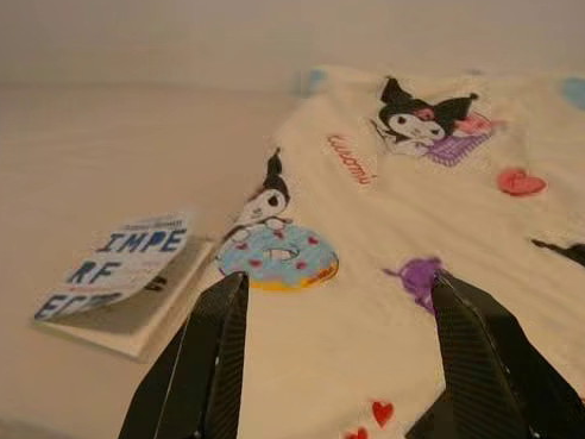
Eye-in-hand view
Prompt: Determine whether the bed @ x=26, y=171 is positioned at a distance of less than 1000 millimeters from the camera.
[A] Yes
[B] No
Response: [A] Yes

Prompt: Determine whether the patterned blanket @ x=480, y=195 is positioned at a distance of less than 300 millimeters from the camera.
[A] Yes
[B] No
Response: [B] No

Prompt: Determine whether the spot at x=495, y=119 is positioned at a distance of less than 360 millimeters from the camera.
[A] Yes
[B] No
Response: [B] No

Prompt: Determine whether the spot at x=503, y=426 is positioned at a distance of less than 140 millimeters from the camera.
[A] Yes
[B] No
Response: [A] Yes

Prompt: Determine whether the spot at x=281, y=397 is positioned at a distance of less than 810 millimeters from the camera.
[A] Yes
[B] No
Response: [A] Yes

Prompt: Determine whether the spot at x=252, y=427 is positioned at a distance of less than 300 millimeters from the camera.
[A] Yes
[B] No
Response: [B] No

